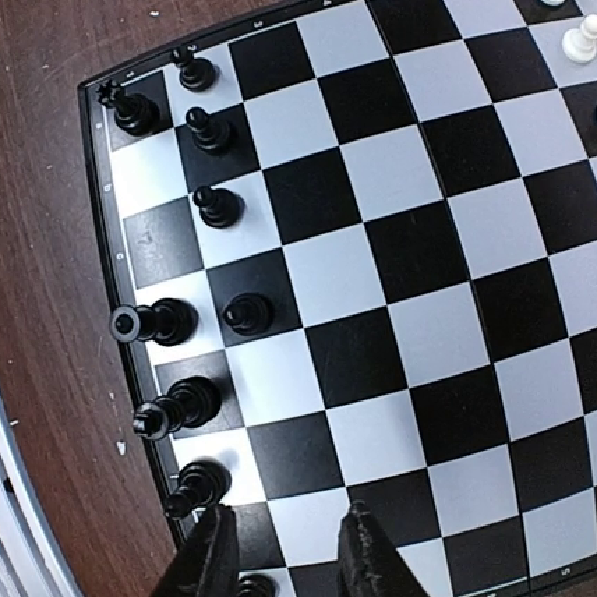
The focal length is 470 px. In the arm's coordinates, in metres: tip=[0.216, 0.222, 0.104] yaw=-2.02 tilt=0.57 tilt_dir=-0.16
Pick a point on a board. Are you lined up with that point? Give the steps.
Board: at (462, 370)
Where the gripper would land: (324, 442)
Error right in the picture ≈ 0.051 m
Error up in the picture ≈ 0.026 m
Picture right, in the arm's axes = (cos(yaw), sin(yaw)) = (cos(-2.02), sin(-2.02)) = (-0.434, -0.901)
Picture up, in the arm's axes = (-sin(yaw), cos(yaw)) = (0.901, -0.434)
Move = error right × picture right + error up × picture up = 0.051 × (-0.434, -0.901) + 0.026 × (0.901, -0.434) = (0.001, -0.057) m
Goal = tip + move = (0.216, 0.222) + (0.001, -0.057) = (0.217, 0.165) m
Distance to move = √(0.001² + (-0.057)²) = 0.057 m
Lined up (within 0.02 m)? 0.057 ≥ 0.02, so no
